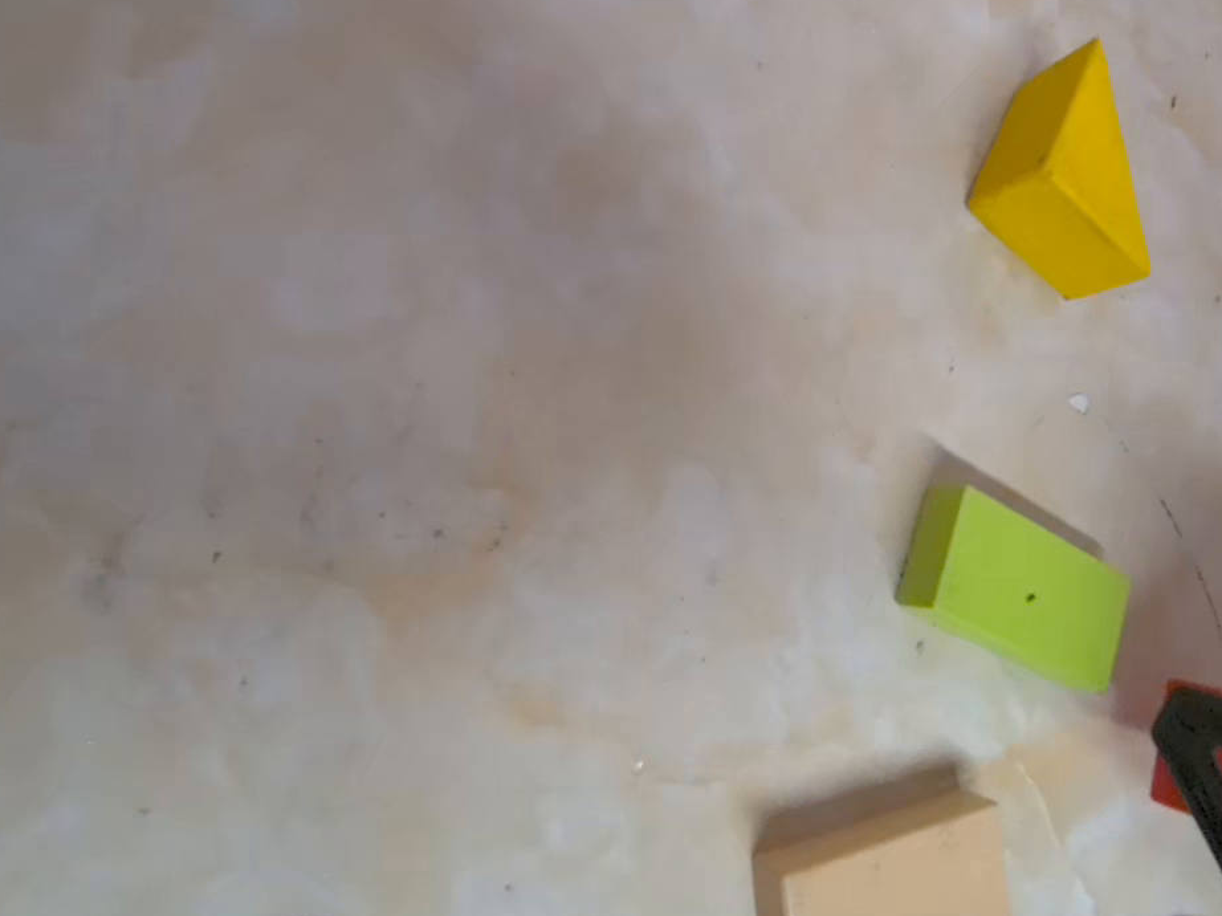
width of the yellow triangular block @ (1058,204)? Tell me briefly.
About 0.037 metres.
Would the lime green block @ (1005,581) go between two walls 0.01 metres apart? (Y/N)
N
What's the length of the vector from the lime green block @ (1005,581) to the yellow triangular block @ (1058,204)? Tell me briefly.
roughly 0.087 metres
